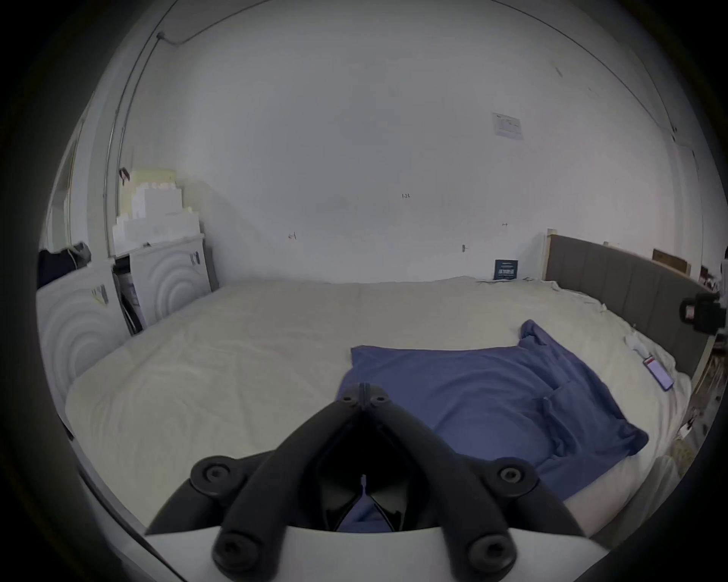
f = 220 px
From the camera, how far is point (318, 187)? Use centimeters. Number only.
=> 107.8
Estimate depth: point (324, 242). Use centimeters. Number only.
=> 117.4
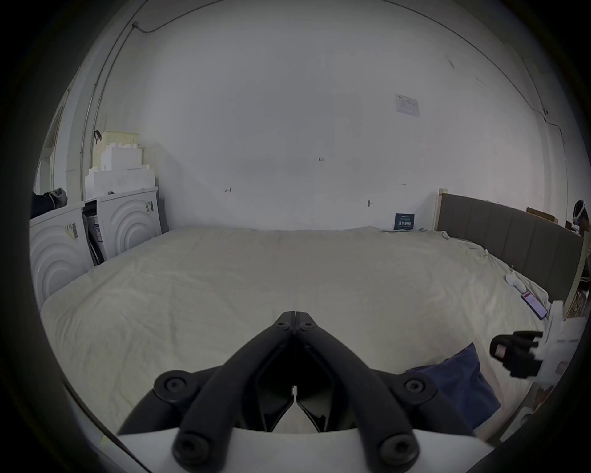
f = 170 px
From the camera, how far is point (376, 158)? Use centimeters. Number only.
=> 103.8
Estimate depth: point (381, 113). Use centimeters. Number only.
=> 93.1
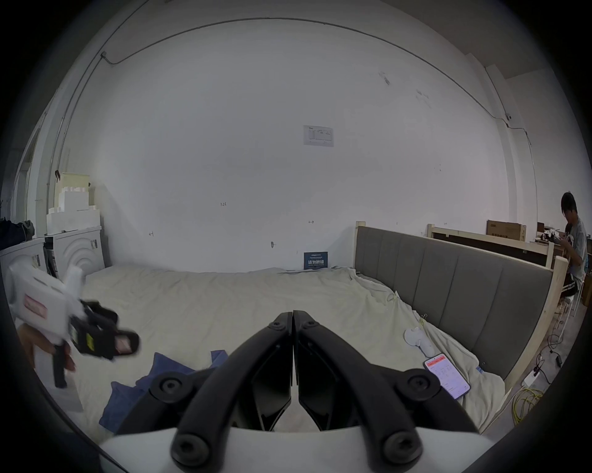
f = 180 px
From the camera, how far is point (421, 183)? Use centimeters. Number only.
=> 128.4
Estimate depth: point (291, 168). Use centimeters. Number only.
=> 115.6
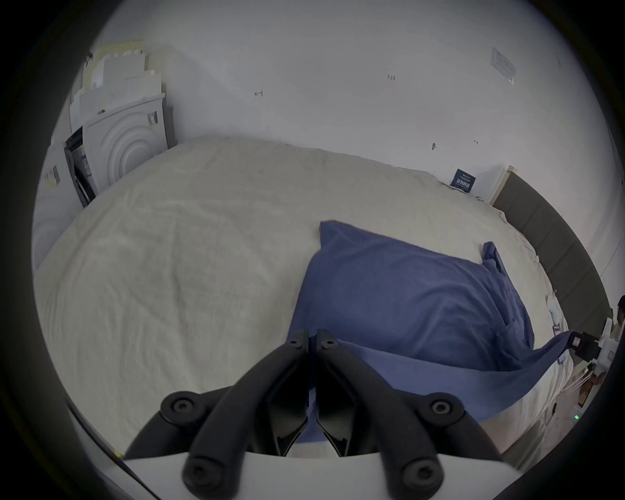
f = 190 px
From the camera, how far is point (198, 155)? Use centimeters. Number only.
=> 61.6
Estimate depth: point (347, 373). Use centimeters. Number only.
=> 6.5
